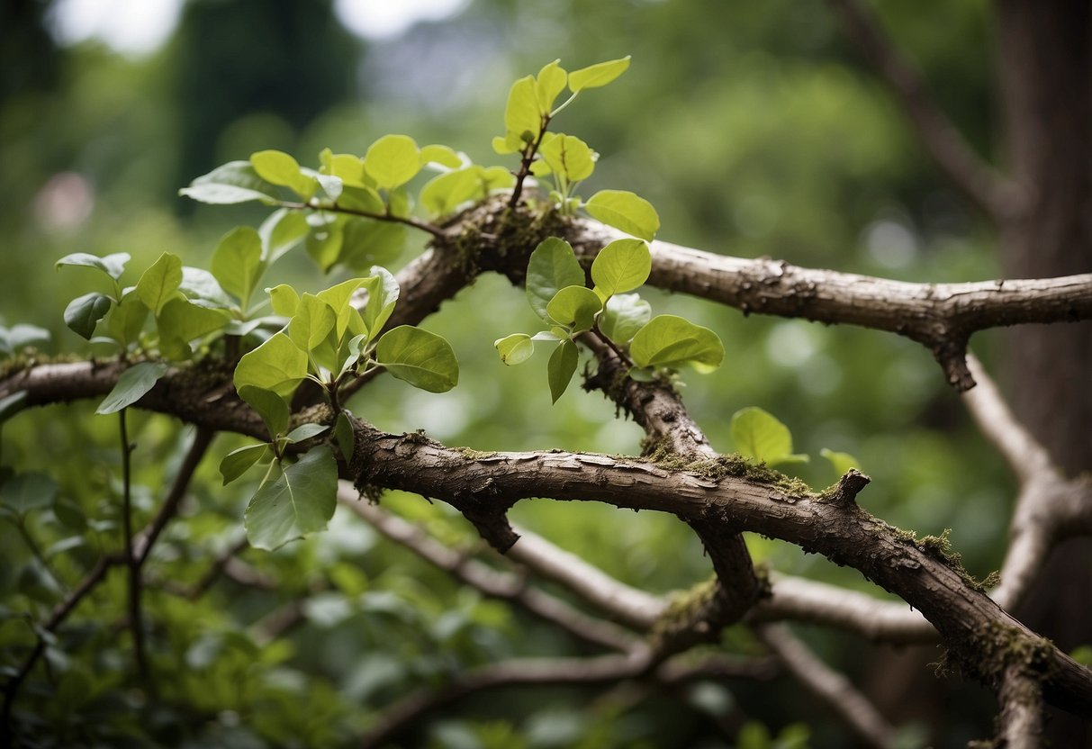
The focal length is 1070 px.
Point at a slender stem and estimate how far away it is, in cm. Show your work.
Location: (133, 559)
Edge pixels: (122, 409), (151, 692)
Apparent size = √((151 - 122)² + (692 - 409)²) = 284 px
Physical size ≈ 14.7 cm
Distance from the camera = focal length · physical size / apparent size = 1070 · 14.7 / 284 = 55.4 cm
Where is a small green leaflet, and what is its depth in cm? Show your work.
Location: (293, 501)
Edge pixels: (251, 545), (334, 461)
Apparent size = √((334 - 251)² + (545 - 461)²) = 118 px
Physical size ≈ 4.2 cm
Distance from the camera = focal length · physical size / apparent size = 1070 · 4.2 / 118 = 38.1 cm
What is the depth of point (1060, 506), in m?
0.59
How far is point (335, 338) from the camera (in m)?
0.40
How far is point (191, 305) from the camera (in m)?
0.44
